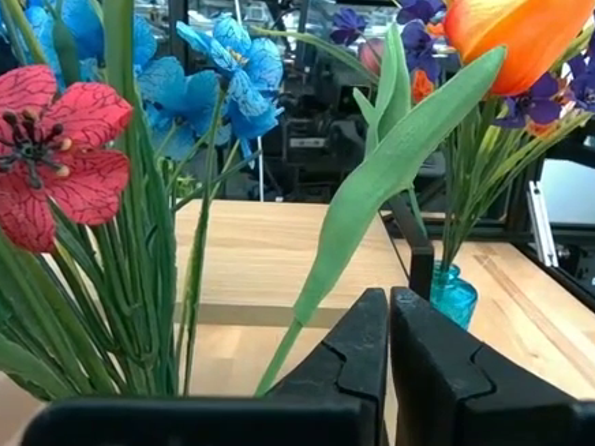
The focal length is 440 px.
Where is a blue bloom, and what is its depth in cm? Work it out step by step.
Position in the image: (244, 57)
Opposite edges: (216, 21), (274, 125)
Apparent span = √((274 − 216)² + (125 − 21)²) = 119 px
Actual span ≈ 3.8 cm
Distance = focal length × actual span ÷ apparent span = 440 × 3.8 ÷ 119 = 14.1 cm
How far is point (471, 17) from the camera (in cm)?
13.2
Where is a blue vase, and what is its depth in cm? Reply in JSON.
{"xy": [455, 295], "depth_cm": 39.2}
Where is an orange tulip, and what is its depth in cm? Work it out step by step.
Position in the image: (524, 17)
Opposite edges: (448, 39), (573, 39)
Apparent span = 573 − 448 = 125 px
Actual span ≈ 3.6 cm
Distance = focal length × actual span ÷ apparent span = 440 × 3.6 ÷ 125 = 12.7 cm
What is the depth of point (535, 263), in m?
0.720
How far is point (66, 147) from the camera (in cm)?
8.4
